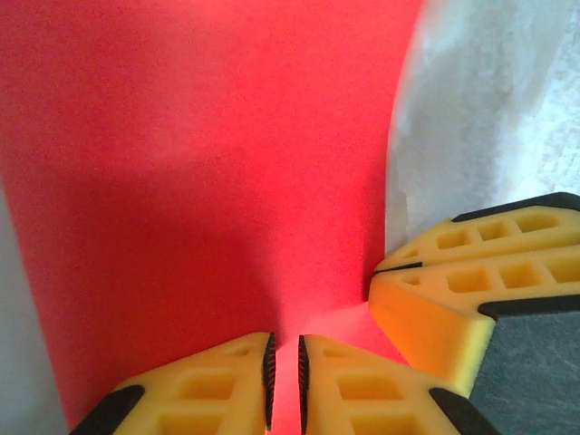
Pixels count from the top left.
distance from camera to the spot at pixel (342, 301)? Answer in inches. A rough figure will do.

4 in

Which is the more distant of the spot at pixel (163, 110) and the spot at pixel (543, 165)?

The spot at pixel (543, 165)

Quick sanity check: the spot at pixel (147, 283) more than 6.5 in out from the camera?

Nope

What distance is the spot at pixel (547, 278) from the camera at? Answer in inches. A rough figure will do.

3 in

